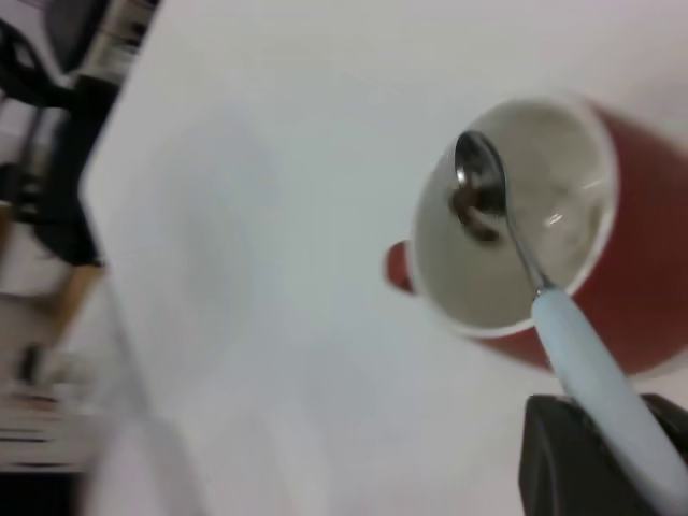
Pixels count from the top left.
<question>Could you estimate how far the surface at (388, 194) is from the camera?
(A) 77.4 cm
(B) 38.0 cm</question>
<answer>B</answer>
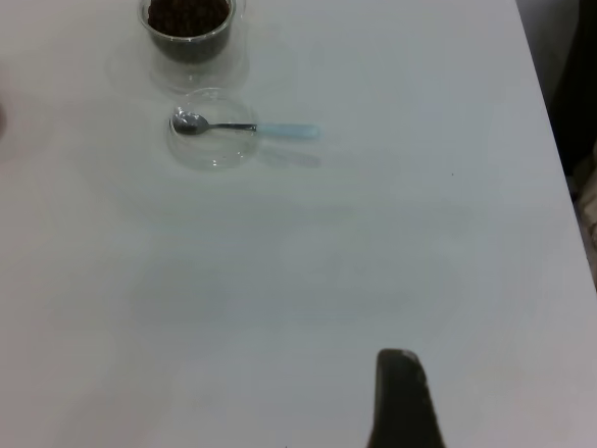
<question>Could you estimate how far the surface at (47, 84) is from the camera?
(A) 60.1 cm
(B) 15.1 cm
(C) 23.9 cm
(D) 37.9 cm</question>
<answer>A</answer>
